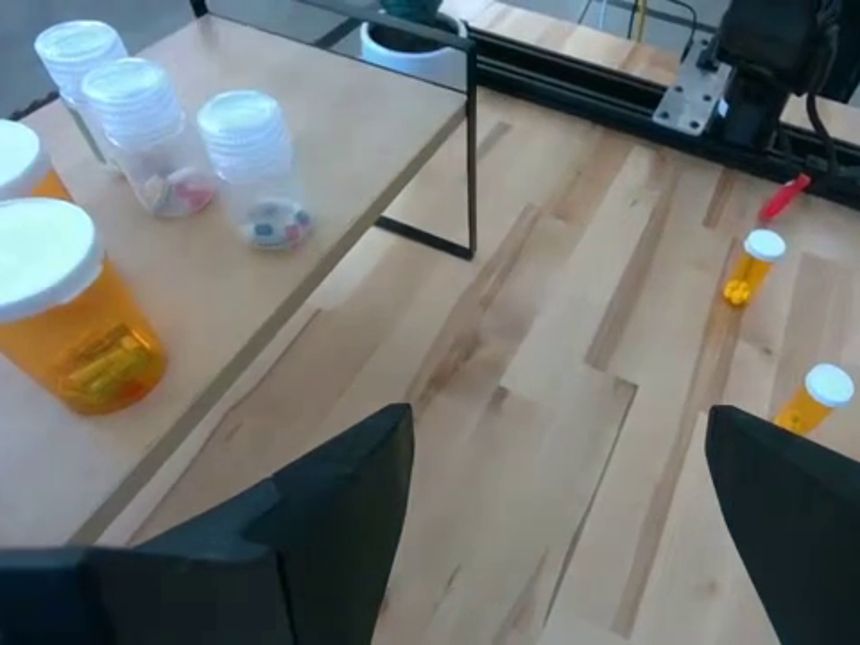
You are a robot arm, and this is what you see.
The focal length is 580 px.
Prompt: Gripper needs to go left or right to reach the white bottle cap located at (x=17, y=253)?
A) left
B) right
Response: A) left

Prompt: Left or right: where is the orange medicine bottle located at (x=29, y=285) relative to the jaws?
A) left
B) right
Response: A) left

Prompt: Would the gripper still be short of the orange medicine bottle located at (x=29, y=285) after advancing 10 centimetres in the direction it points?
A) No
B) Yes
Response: A) No

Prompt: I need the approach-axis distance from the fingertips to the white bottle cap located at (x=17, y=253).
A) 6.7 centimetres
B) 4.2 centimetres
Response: A) 6.7 centimetres

